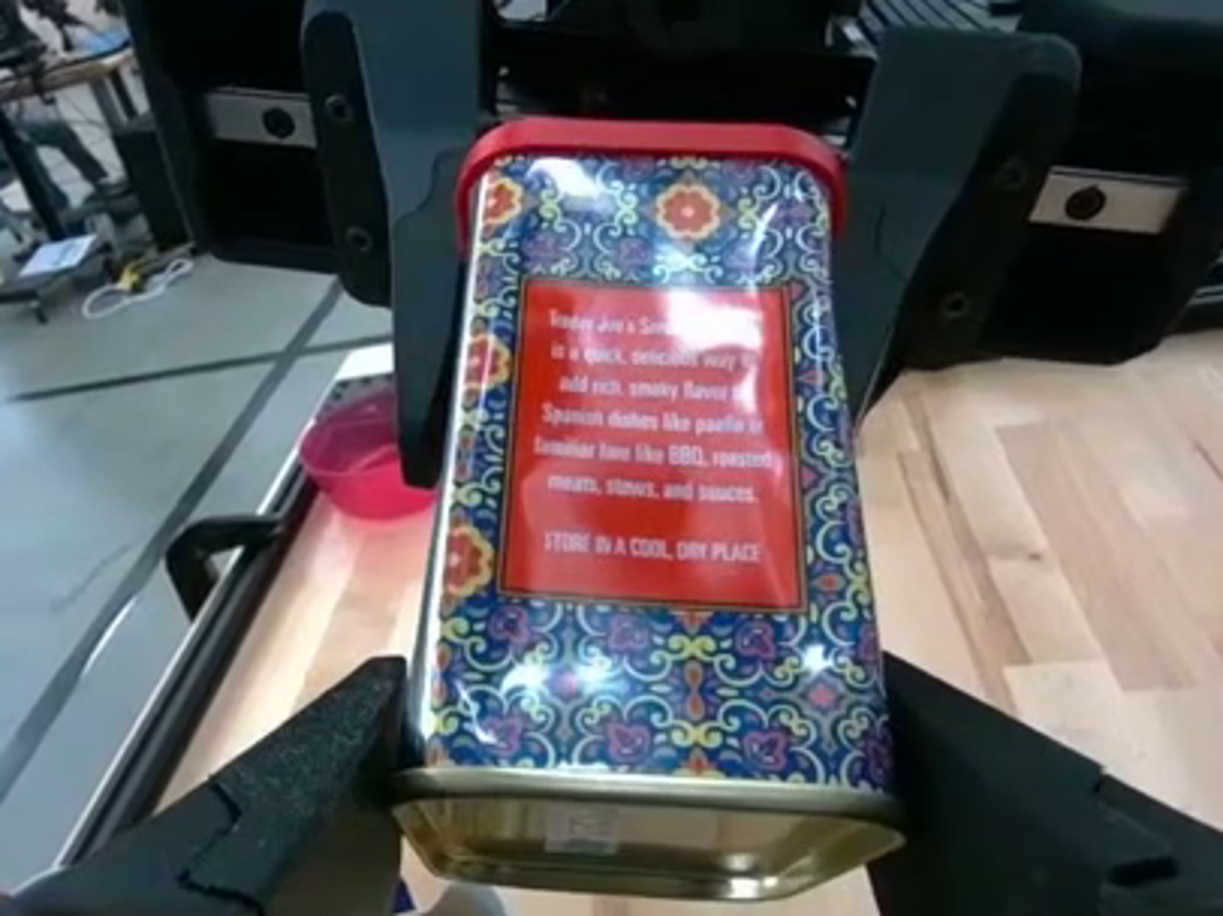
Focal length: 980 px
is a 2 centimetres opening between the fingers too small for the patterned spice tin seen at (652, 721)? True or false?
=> true
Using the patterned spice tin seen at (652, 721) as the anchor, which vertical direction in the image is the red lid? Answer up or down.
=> up
